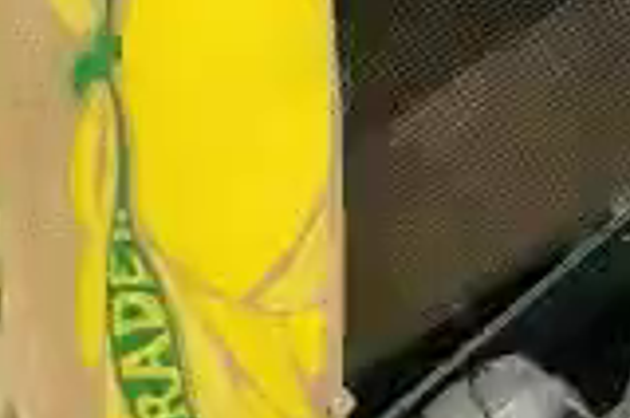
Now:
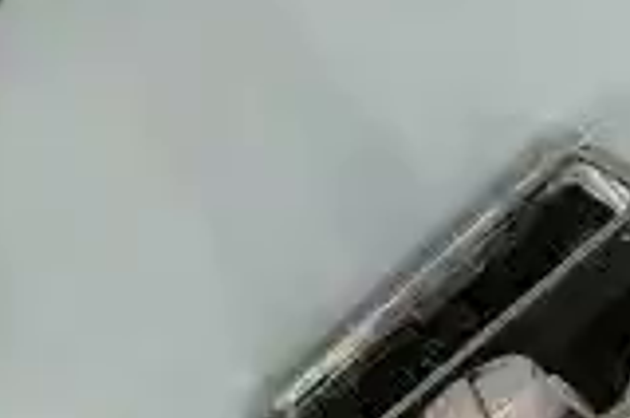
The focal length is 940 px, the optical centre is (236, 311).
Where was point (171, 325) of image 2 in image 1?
out of view
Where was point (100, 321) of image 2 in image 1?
out of view
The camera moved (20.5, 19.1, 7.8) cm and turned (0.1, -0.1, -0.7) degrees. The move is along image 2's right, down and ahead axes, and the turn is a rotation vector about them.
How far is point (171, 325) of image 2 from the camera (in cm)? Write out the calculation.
Match in image 1: out of view, so can't triangulate
Depth by eye ≈ 119.9 cm
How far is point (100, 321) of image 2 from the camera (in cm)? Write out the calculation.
Match in image 1: out of view, so can't triangulate
Depth by eye ≈ 119.4 cm
